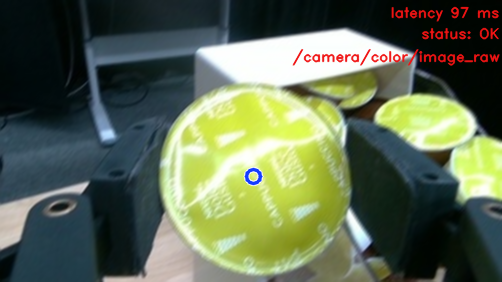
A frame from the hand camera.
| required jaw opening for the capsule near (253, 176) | 1.9 inches. |
